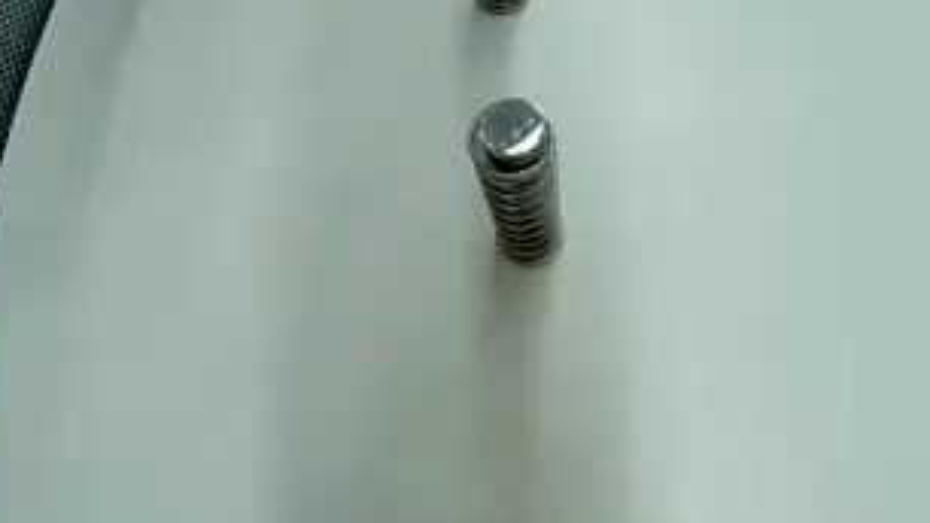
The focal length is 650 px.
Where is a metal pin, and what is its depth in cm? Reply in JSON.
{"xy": [512, 141], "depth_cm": 10.8}
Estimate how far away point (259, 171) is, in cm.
17.5
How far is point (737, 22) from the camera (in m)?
0.18
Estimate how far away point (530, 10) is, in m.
0.18
